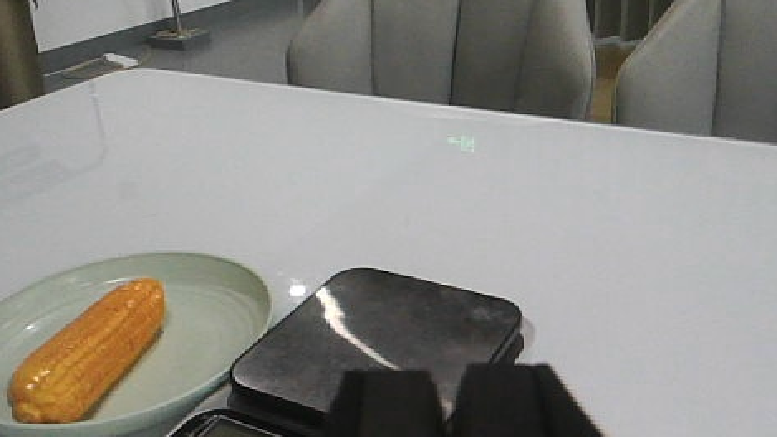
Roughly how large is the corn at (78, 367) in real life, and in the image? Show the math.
Physical size ≈ 11.6 cm
Endpoints: (14, 419), (162, 301)
Apparent size = sqrt((162 - 14)^2 + (419 - 301)^2) = 189 px
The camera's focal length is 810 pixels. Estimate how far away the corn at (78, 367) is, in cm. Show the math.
Depth = focal length * physical size / apparent size = 810 * 11.6 / 189 = 49.7 cm
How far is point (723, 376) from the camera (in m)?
0.51
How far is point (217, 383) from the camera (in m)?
0.47
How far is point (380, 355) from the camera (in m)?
0.47
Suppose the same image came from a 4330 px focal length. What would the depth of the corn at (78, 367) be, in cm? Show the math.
Depth = focal length * physical size / apparent size = 4330 * 11.6 / 189 = 265.8 cm
